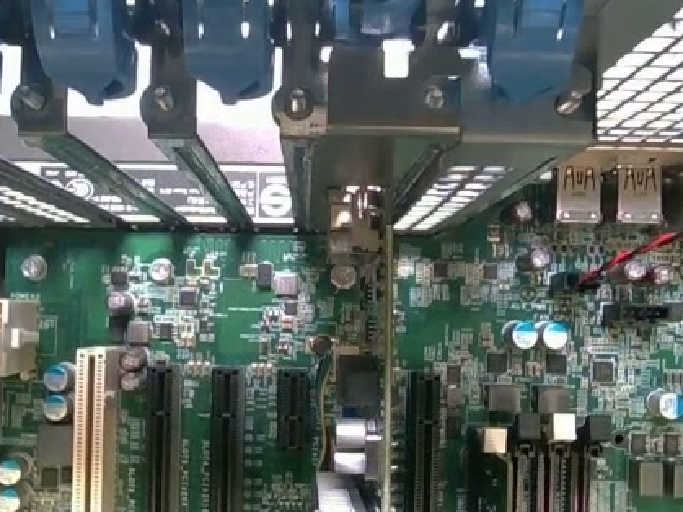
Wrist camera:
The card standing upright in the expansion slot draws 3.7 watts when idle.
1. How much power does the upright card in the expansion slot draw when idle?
The upright card draws 3.7 watts when idle.
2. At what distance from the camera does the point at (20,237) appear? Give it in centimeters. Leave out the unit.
20.2
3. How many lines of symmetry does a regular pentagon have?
A regular pentagon has five lines of symmetry.
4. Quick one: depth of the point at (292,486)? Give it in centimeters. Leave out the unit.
20.0
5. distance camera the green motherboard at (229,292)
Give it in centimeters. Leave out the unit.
20.5
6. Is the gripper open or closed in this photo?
No gripper is visible
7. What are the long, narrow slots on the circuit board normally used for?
Plugging in expansion cards
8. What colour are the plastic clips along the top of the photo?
Blue
